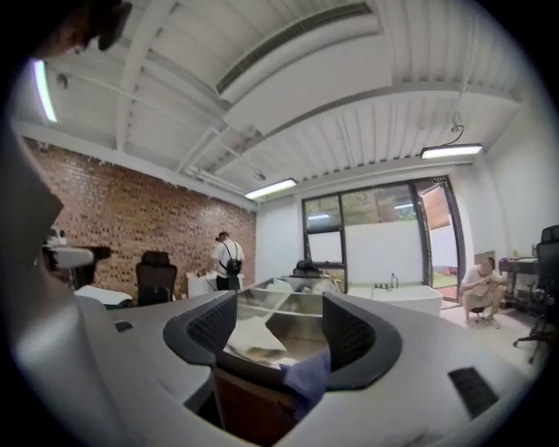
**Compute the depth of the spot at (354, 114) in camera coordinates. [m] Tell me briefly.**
Somewhere near 1.34 meters.

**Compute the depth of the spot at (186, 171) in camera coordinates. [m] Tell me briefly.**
Somewhere near 2.05 meters.

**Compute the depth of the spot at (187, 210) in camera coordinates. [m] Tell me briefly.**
Somewhere near 2.38 meters.

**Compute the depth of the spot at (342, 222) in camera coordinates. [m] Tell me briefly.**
Somewhere near 2.92 meters.

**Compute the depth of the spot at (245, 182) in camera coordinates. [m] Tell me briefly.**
Somewhere near 3.11 meters.

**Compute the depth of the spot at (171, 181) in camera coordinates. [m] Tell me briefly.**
Somewhere near 2.09 meters.

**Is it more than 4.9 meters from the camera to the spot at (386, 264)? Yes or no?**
No

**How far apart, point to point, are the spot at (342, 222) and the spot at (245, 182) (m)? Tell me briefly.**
They're about 2.52 meters apart.

